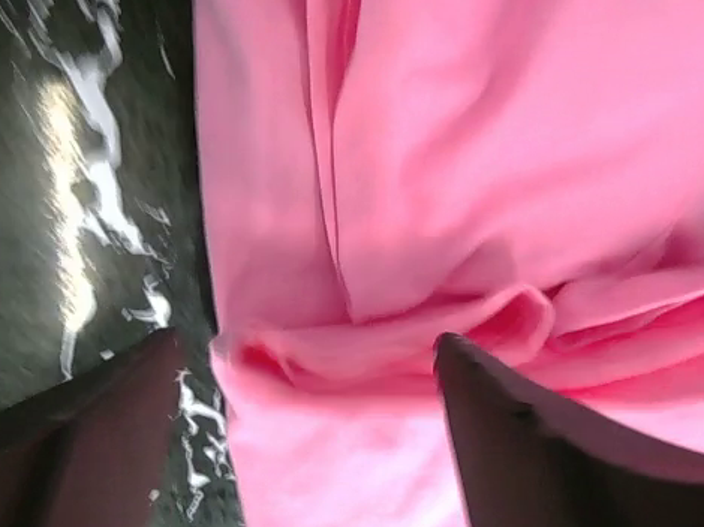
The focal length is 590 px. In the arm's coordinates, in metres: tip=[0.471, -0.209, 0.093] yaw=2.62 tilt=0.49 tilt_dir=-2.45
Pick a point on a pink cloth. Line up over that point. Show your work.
Pink cloth: pixel (498, 122)
Going straight down, the gripper lands at: (276, 249)
Gap right in the picture ≈ 0.076 m
Gap up in the picture ≈ 0.045 m
Picture right, in the arm's axes = (cos(yaw), sin(yaw)) = (cos(2.62), sin(2.62)) = (-0.867, 0.498)
Picture up, in the arm's axes = (-sin(yaw), cos(yaw)) = (-0.498, -0.867)
Move = gap right * picture right + gap up * picture up = 0.076 * (-0.867, 0.498) + 0.045 * (-0.498, -0.867) = (-0.088, -0.001) m
Target = tip + move = (0.471, -0.209) + (-0.088, -0.001) = (0.383, -0.210) m
Length of the move = sqrt((-0.088)^2 + (-0.001)^2) = 0.088 m
Lined up before the move (within 0.02 m)? 0.088 >= 0.02, so no
